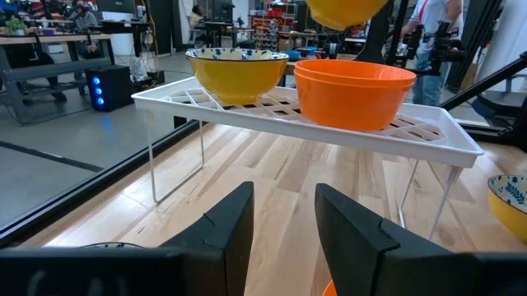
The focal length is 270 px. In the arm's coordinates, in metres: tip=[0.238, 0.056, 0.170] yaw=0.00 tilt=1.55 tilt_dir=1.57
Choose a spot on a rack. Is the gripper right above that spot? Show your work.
Rack: at (461, 141)
Going straight down, the gripper lands: below the image
Error right in the image ≈ 0.167 m
Error up in the image ≈ 0.129 m
Image right, in the arm's axes = (cos(yaw), sin(yaw)) = (cos(0.00), sin(0.00)) = (1.000, 0.000)
Image up, in the arm's axes = (-sin(yaw), cos(yaw)) = (0.000, 1.000)
Move = error right · image right + error up · image up = 0.167 · (1.000, 0.000) + 0.129 · (0.000, 1.000) = (0.167, 0.129) m
Target = tip + move = (0.238, 0.056) + (0.167, 0.129) = (0.405, 0.185) m
Distance to move = √(0.167² + 0.129²) = 0.211 m
Lined up (within 0.02 m)? 0.211 ≥ 0.02, so no
